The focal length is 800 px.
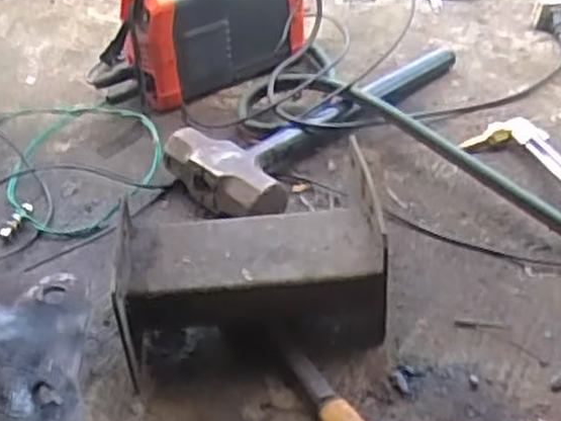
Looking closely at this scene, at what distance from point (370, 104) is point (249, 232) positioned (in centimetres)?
29.3

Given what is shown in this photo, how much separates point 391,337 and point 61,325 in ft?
1.173

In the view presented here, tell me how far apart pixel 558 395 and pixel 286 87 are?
19.89 inches

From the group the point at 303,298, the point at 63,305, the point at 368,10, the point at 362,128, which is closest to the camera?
the point at 63,305

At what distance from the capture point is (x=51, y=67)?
118.5 cm

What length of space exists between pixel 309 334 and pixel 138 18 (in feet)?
1.534

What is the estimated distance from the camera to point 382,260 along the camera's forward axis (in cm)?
69.7

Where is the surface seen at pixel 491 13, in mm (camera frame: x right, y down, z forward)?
(326, -305, 1245)

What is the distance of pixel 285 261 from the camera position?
0.715m

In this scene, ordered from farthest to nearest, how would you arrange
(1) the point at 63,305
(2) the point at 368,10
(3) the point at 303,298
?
(2) the point at 368,10 → (3) the point at 303,298 → (1) the point at 63,305

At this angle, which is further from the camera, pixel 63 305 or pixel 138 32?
pixel 138 32

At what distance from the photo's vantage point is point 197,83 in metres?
1.066

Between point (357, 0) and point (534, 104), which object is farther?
point (357, 0)

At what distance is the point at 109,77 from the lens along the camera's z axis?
1076 mm

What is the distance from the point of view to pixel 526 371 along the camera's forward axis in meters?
0.717

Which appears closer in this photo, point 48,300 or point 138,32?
point 48,300

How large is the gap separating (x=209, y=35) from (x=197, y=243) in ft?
1.261

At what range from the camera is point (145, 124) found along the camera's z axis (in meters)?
1.002

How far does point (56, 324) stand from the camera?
493 millimetres

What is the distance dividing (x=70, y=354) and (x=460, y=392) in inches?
14.43

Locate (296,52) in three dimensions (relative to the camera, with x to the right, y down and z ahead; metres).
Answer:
(0.022, -0.218, 1.096)

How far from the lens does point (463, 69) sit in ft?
3.555

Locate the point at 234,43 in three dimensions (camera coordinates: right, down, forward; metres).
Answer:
(-0.062, -0.221, 1.042)
